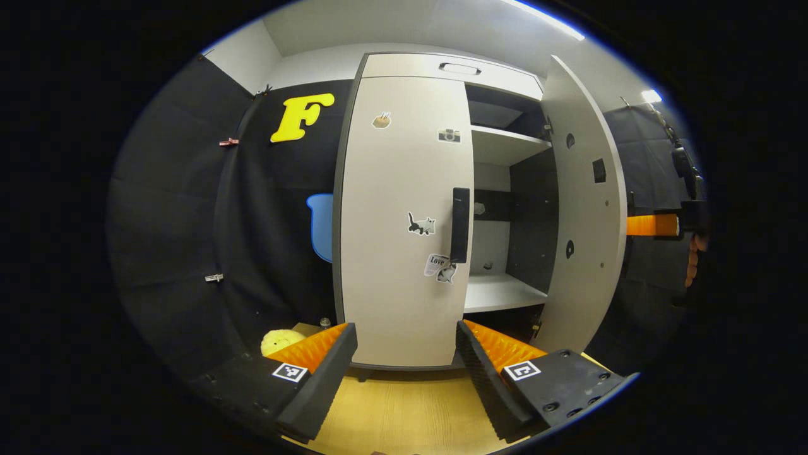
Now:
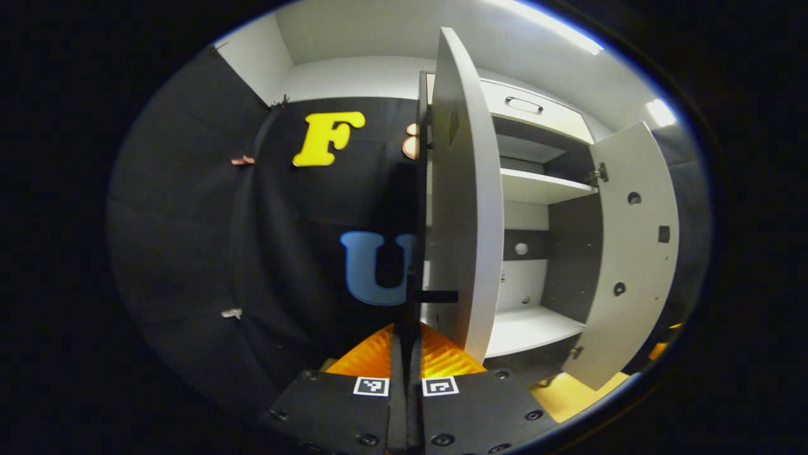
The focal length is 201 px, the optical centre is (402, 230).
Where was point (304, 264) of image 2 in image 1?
[277, 227]
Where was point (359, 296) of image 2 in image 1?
[322, 254]
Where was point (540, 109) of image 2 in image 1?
[478, 71]
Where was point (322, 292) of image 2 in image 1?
[292, 253]
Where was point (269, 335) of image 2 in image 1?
[248, 298]
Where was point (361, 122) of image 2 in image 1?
[330, 102]
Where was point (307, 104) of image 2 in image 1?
[286, 90]
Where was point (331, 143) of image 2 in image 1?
[303, 120]
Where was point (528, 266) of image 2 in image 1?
[488, 228]
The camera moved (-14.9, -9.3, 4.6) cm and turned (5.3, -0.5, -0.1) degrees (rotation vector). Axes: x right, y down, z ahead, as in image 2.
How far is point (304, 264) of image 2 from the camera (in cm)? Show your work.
Same point in image 1: (277, 227)
Lens distortion: too large to triangulate
Depth ~ 68.0 cm
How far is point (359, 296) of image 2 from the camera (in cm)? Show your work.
Same point in image 1: (322, 254)
Lens distortion: too large to triangulate
Depth ~ 70.4 cm
